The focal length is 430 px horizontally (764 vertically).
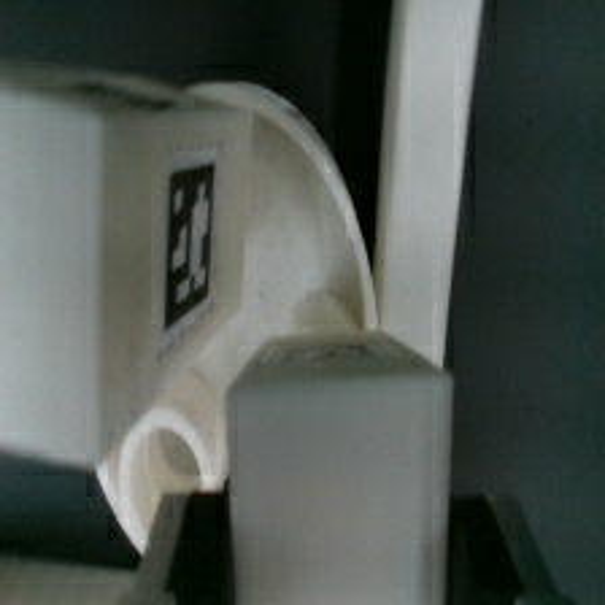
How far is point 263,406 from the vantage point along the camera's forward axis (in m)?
0.07

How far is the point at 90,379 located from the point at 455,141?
0.10 m

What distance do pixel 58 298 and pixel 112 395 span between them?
1.4cm

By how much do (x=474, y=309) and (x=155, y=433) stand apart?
125 millimetres

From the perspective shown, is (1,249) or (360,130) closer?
(1,249)

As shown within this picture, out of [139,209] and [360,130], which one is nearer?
[139,209]

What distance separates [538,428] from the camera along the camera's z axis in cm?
17.1

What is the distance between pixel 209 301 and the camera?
0.12 meters

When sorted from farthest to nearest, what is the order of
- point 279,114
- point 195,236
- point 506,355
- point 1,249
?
point 506,355, point 279,114, point 195,236, point 1,249

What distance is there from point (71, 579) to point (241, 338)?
3.89 inches

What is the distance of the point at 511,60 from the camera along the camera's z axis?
0.15 m

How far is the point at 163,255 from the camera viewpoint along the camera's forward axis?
0.311 feet

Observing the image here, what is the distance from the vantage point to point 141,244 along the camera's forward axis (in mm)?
87

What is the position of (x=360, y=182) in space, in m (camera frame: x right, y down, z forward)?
(0.020, -0.024, 0.157)

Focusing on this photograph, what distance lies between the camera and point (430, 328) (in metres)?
0.13

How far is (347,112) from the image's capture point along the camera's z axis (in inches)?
6.04

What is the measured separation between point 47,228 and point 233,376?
0.314 feet

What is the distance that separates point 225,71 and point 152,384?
0.266 feet

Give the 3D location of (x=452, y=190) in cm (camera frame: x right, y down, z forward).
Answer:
(4.3, -1.8, 12.7)

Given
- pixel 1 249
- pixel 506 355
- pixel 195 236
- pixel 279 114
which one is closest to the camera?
pixel 1 249

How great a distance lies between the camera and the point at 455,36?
0.12m

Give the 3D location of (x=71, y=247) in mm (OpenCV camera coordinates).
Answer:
(-40, -5, 73)
